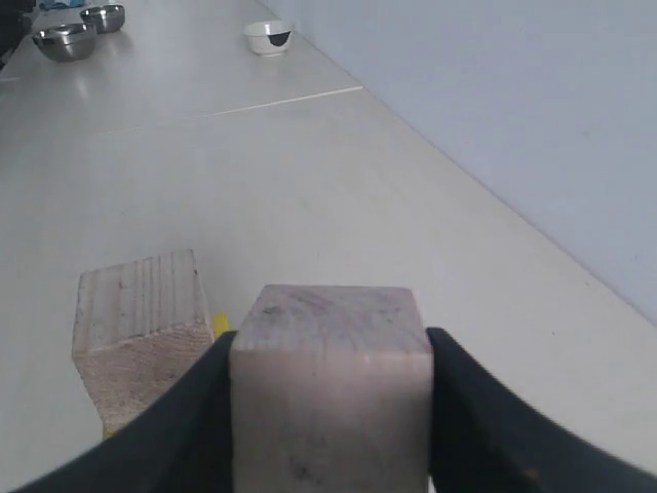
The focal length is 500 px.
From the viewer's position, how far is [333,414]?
0.316 feet

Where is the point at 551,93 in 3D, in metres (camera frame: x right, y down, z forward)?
(0.213, -0.126, 0.484)

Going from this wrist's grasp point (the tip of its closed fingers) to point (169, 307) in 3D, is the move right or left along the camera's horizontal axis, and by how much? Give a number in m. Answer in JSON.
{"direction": "left", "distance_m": 0.064}

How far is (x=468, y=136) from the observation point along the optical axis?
0.643 m

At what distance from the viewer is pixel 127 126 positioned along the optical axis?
867 mm

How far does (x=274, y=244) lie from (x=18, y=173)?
0.452m

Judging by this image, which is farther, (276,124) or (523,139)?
(276,124)

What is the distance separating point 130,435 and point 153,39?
4.768ft

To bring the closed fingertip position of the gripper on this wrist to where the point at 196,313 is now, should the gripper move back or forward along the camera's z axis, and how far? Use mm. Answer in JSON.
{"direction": "forward", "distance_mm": 79}

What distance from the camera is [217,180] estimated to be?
0.689 meters

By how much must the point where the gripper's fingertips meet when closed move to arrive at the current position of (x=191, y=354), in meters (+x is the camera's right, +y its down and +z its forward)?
(-0.056, 0.018, 0.084)

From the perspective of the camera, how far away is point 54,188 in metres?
0.701

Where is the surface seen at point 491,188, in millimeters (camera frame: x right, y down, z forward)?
(200, -47, 617)

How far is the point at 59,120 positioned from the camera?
91.5cm

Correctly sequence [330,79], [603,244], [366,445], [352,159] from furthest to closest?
[330,79] > [352,159] > [603,244] > [366,445]

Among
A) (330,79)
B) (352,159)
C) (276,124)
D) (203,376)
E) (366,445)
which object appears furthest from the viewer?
(330,79)

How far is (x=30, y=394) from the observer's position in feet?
1.356

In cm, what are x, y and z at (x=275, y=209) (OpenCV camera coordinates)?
(-6.3, -2.2, 61.8)

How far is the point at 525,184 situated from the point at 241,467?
544mm

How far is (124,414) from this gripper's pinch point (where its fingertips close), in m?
0.130

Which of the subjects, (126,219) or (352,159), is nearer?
(126,219)

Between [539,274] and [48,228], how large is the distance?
1.827 feet

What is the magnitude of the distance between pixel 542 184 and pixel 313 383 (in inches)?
19.42

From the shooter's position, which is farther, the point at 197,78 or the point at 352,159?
the point at 197,78

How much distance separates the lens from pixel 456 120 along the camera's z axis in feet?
2.179

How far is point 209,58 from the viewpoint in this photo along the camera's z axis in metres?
1.176

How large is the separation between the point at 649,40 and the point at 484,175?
269 millimetres
